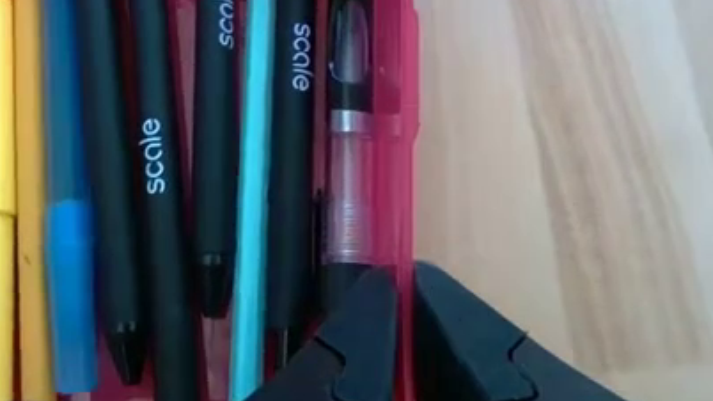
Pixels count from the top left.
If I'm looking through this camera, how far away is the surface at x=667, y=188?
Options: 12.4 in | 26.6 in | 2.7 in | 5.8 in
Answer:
5.8 in
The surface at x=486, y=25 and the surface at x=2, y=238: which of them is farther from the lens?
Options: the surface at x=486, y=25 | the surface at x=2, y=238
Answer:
the surface at x=486, y=25
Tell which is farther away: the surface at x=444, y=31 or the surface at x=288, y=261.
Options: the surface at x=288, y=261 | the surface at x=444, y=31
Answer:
the surface at x=444, y=31
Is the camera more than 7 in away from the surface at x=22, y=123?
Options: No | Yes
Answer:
No
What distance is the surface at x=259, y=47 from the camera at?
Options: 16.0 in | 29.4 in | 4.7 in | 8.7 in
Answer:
4.7 in
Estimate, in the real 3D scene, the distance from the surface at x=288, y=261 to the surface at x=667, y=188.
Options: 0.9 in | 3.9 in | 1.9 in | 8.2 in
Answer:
3.9 in
